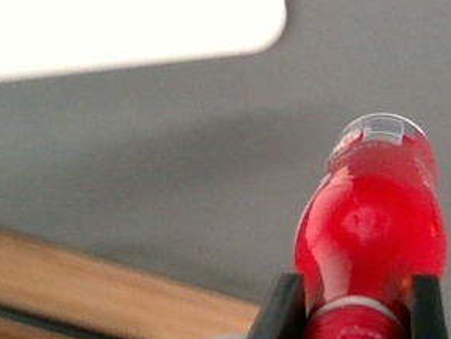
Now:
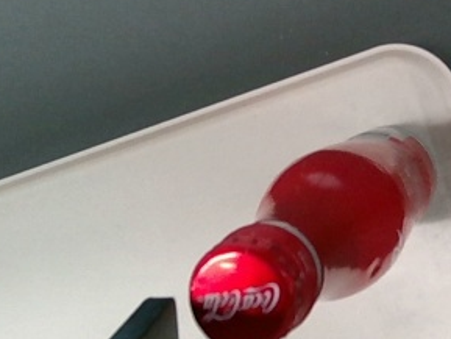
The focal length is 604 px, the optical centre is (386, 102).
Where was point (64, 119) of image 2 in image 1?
out of view
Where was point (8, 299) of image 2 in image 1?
out of view
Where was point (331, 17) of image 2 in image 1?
out of view
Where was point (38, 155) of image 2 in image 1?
out of view
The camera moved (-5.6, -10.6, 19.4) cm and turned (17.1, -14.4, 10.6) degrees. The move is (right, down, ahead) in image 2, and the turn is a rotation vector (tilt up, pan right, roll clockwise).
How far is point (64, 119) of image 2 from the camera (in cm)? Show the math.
Same point in image 1: out of view, so can't triangulate
Depth by eye ≈ 34.5 cm
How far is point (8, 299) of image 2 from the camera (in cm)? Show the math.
Same point in image 1: out of view, so can't triangulate
Depth by eye ≈ 35.5 cm
